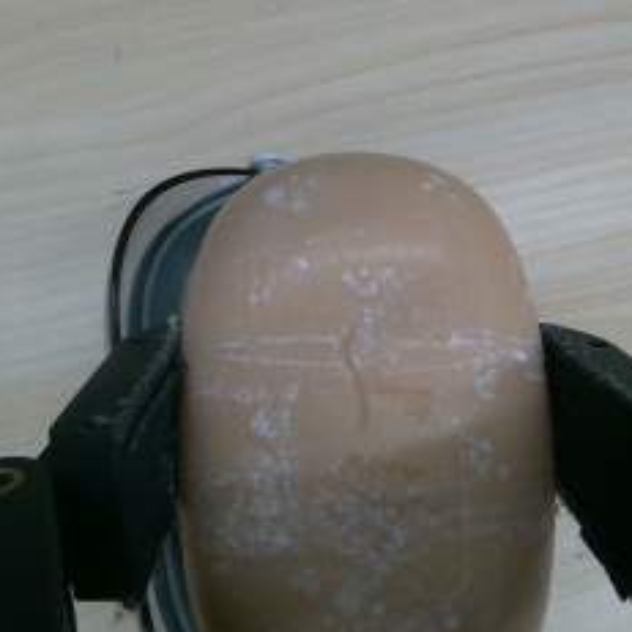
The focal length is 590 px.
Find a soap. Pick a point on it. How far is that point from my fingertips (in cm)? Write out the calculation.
Where the fingertips would meet: pixel (363, 362), depth ~ 11.2 cm
Soap: pixel (367, 480), depth ~ 7.6 cm
Ahead = object depth - fingertip depth = 7.6 - 11.2 = -3.6 cm
Right of the fingertips ~ -0.3 cm
Down from the fingertips ~ 1.3 cm
Total distance = sqrt(ahead**2 + right**2 + down**2) = sqrt((-3.6)**2 + (-0.3)**2 + 1.3**2) = 3.8 cm
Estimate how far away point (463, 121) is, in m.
0.203
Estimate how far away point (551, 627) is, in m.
0.167
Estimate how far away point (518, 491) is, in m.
0.080
